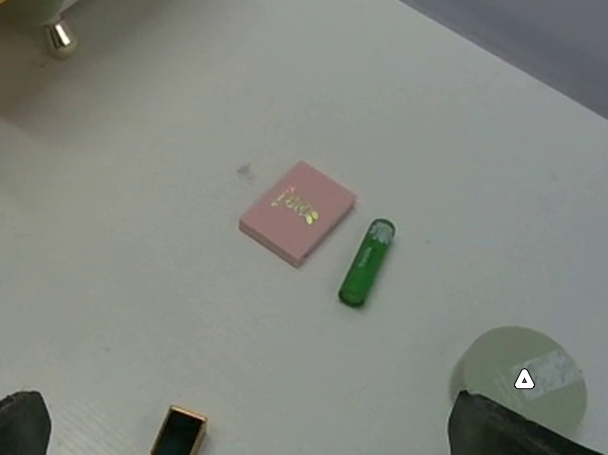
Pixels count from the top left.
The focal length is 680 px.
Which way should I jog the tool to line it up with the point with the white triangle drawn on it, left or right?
right
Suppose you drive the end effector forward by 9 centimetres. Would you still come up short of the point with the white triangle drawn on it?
yes
